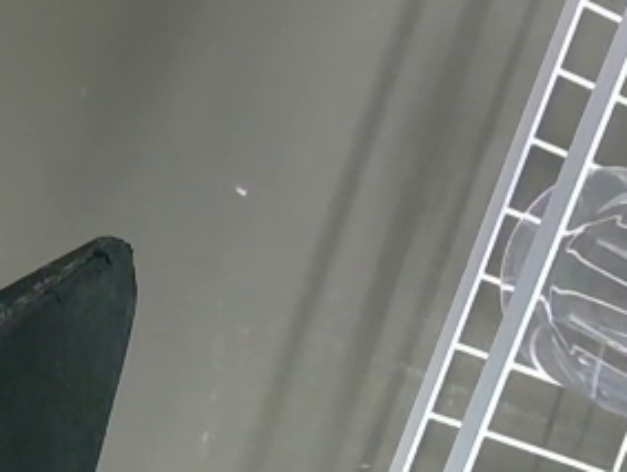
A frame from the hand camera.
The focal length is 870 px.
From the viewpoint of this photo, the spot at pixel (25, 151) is 32 cm away.
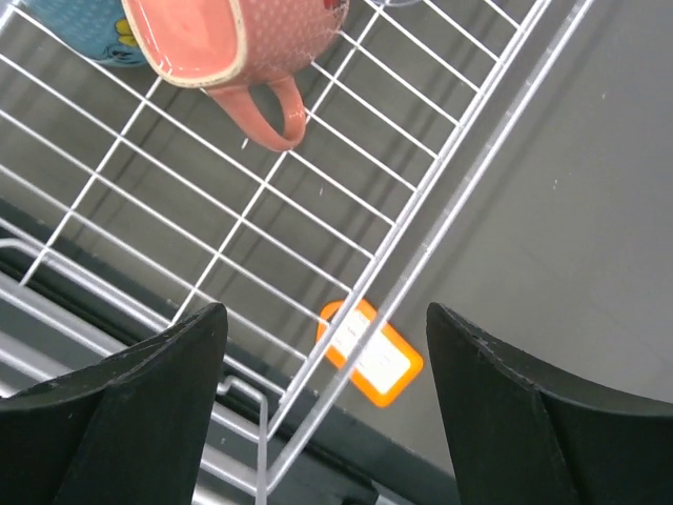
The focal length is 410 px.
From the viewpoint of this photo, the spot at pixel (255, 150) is 28 cm away.
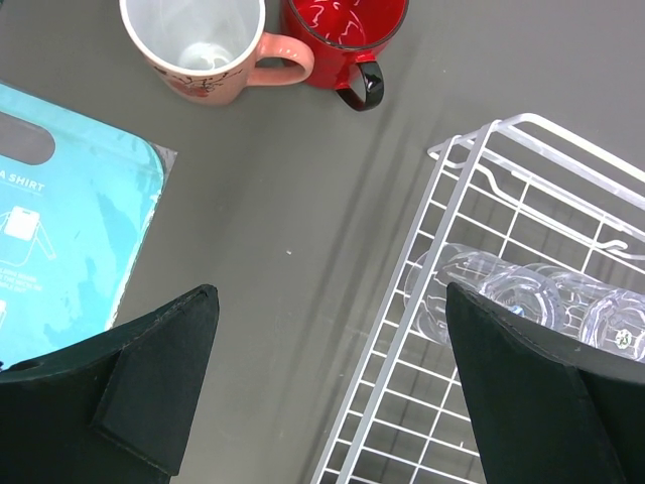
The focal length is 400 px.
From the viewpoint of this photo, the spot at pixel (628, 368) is 7 cm away.
